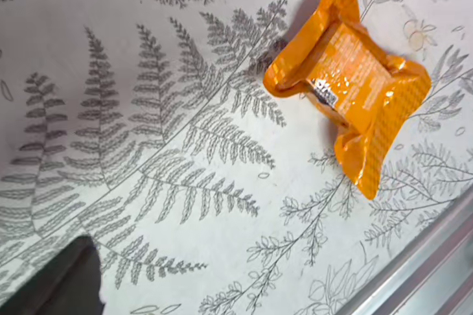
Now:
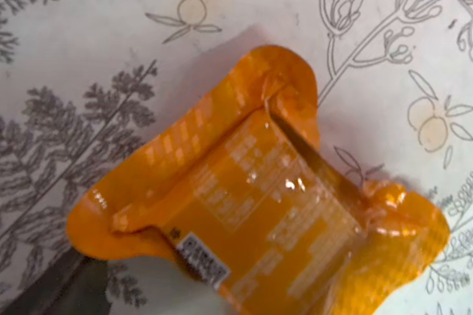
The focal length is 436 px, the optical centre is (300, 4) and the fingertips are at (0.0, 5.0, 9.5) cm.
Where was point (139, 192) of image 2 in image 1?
[284, 61]
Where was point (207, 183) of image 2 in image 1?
[322, 57]
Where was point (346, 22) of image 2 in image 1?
out of view
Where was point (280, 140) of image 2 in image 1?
[348, 35]
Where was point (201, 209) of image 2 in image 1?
[322, 68]
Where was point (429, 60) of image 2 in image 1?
[412, 0]
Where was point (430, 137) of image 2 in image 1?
[415, 42]
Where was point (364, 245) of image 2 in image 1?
[394, 86]
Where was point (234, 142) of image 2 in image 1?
[330, 36]
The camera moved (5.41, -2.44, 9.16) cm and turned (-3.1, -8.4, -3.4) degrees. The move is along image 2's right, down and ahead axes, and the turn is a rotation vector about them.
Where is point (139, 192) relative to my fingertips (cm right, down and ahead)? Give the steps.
Same point in image 1: (284, 61)
Lens distortion: small
Without the rotation = (284, 61) rotated by (3.1, 8.4, 3.4) degrees = (345, 38)
Disparity in x = 345 − 139 = 206 px
Pixels from centre = 345 − 300 = 45 px
Depth = (focal length × move right − pixels from centre × move ahead) ÷ disparity = (436 × 5.41 − 45 × 9.16) ÷ 206 = (2358.76 − 412.2) ÷ 206 = 1946.56 ÷ 206 = 9.4 cm
Right of the camera ≈ -3.5 cm
Down from the camera ≈ 3.8 cm
Offset = (right, down, depth) − fingertips = (-3.5, 3.8, 9.4) − (0.0, 5.0, 9.5) = (-3.5, -1.2, -0.1) cm
Would the fingertips close on that exact spot? maybe
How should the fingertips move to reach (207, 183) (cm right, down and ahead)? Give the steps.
Same point in image 1: (322, 57)
Lens distortion: small
Without the rotation = (322, 57) rotated by (3.1, 8.4, 3.4) degrees = (384, 37)
Disparity in x = 384 − 207 = 177 px
Pixels from centre = 384 − 300 = 84 px
Depth = (focal length × move right − pixels from centre × move ahead) ÷ disparity = (436 × 5.41 − 84 × 9.16) ÷ 177 = (2358.76 − 769.44) ÷ 177 = 1589.32 ÷ 177 = 9.0 cm
Right of the camera ≈ -1.9 cm
Down from the camera ≈ 3.4 cm
Offset = (right, down, depth) − fingertips = (-1.9, 3.4, 9.0) − (0.0, 5.0, 9.5) = (-1.9, -1.6, -0.5) cm
Would the fingertips close on that exact spot? maybe
